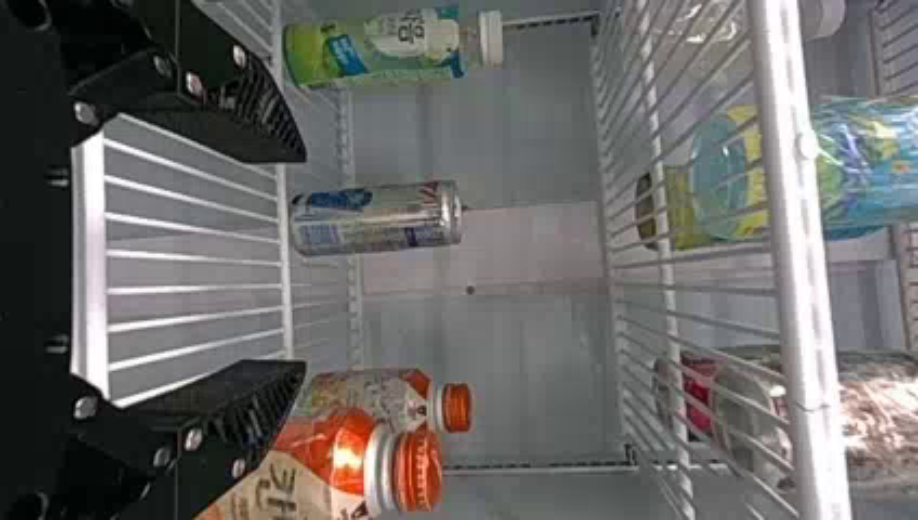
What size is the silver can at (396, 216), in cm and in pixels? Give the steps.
Real size ≈ 13.3 cm
Opposite edges: (291, 227), (459, 211)
Size in pixels = √((459 - 291)² + (227 - 211)²) = 169 px
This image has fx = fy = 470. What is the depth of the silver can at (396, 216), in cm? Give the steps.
Distance from the camera = focal length × real size / size in pixels = 470 × 13.3 / 169 = 37.0 cm
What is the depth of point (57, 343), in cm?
8.2
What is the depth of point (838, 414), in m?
0.159
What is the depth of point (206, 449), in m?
0.119
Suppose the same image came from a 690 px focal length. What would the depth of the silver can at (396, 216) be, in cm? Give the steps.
Distance from the camera = focal length × real size / size in pixels = 690 × 13.3 / 169 = 54.3 cm
